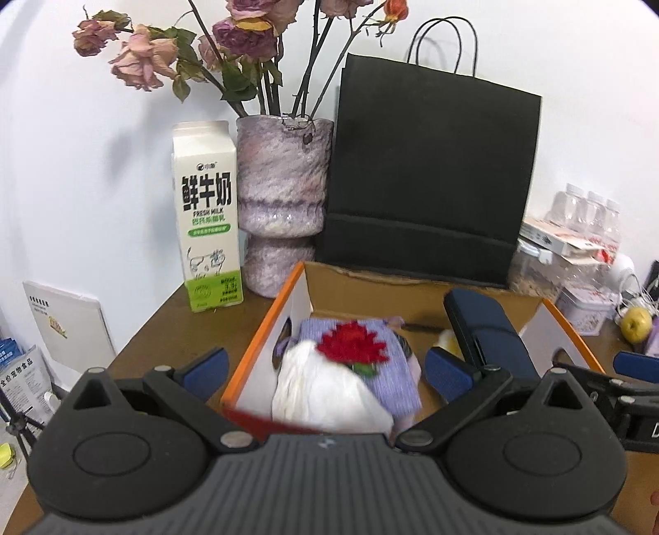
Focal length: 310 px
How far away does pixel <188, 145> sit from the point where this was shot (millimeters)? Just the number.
291
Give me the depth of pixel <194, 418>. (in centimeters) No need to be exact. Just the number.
6
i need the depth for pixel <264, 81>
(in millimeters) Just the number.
288
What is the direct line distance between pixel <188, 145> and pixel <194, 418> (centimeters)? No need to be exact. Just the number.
31
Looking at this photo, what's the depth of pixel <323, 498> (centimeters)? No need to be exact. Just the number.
4
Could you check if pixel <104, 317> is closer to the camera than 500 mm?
no
